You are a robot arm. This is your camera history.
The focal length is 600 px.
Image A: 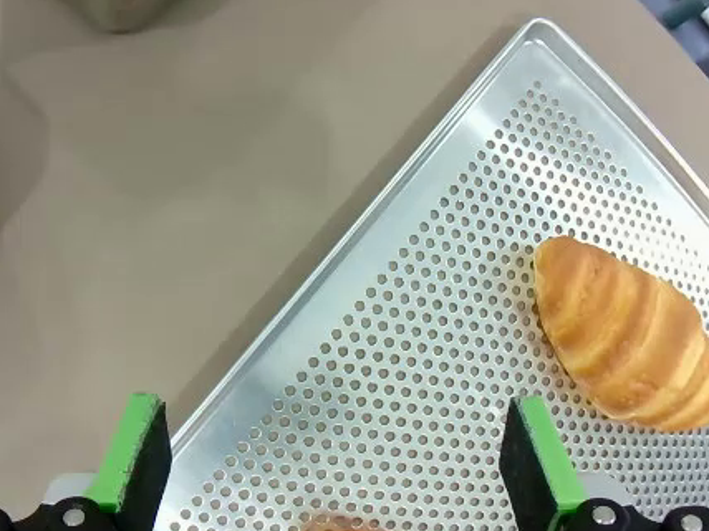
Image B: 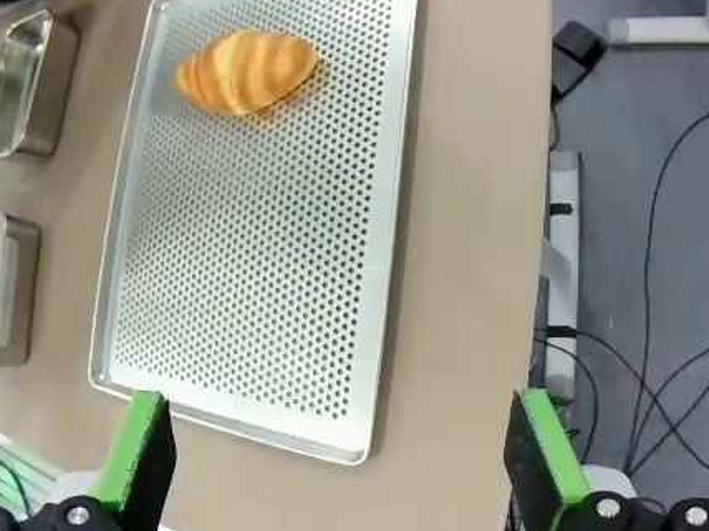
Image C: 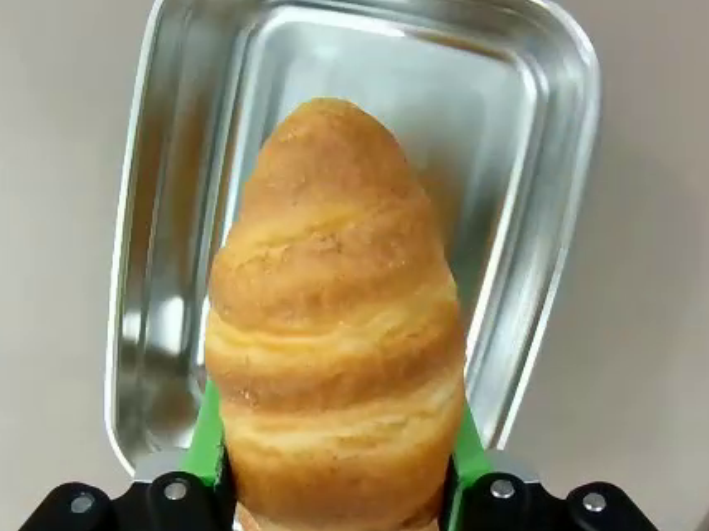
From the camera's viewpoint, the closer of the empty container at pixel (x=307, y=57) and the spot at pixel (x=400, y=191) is the spot at pixel (x=400, y=191).
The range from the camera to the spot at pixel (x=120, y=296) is 0.171 m.
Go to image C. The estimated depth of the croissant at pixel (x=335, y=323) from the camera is 0.102 m.
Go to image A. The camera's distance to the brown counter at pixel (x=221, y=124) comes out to 0.264 m.
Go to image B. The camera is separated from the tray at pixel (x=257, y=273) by 0.475 m.
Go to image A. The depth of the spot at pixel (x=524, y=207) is 0.295 m.
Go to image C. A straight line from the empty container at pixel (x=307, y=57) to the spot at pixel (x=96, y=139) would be 0.093 m long.
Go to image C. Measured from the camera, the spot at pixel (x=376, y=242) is 0.104 m away.
